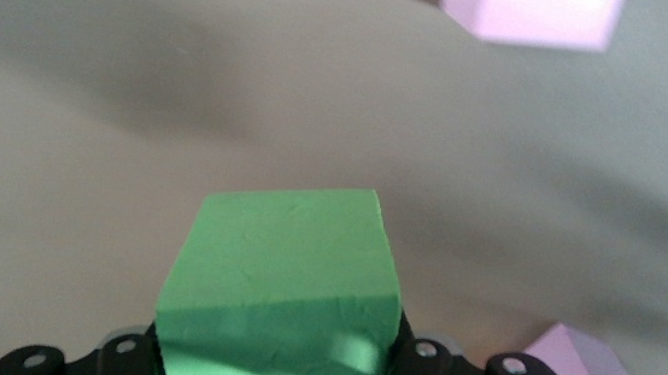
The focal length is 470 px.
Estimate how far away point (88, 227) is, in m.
0.336
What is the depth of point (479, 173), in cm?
31.8
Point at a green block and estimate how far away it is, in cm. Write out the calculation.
Location: (280, 308)
Endpoints: (157, 307), (400, 307)
Size in the image = 400 - 157 = 243 px
Real size ≈ 5.8 cm
Distance = focal length · real size / size in the image = 470 · 5.8 / 243 = 11.2 cm
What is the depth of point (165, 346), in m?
0.115
